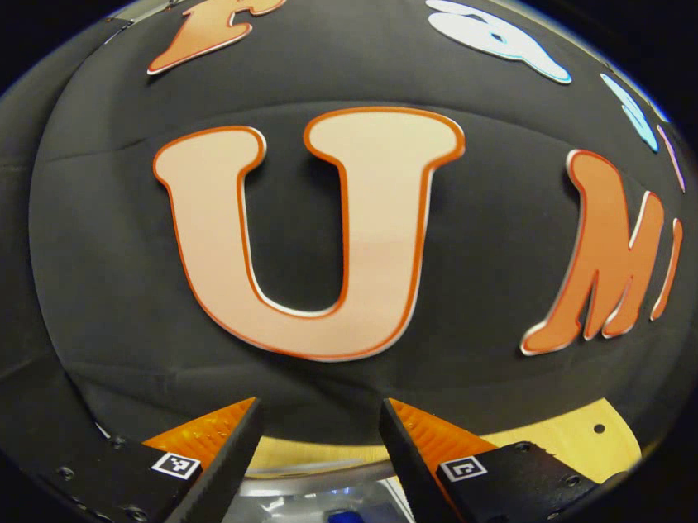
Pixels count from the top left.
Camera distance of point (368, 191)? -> 0.252 metres
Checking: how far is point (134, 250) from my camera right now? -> 0.293 metres
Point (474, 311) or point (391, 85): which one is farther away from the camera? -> Point (474, 311)
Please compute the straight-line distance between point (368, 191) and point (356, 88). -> 0.143 metres
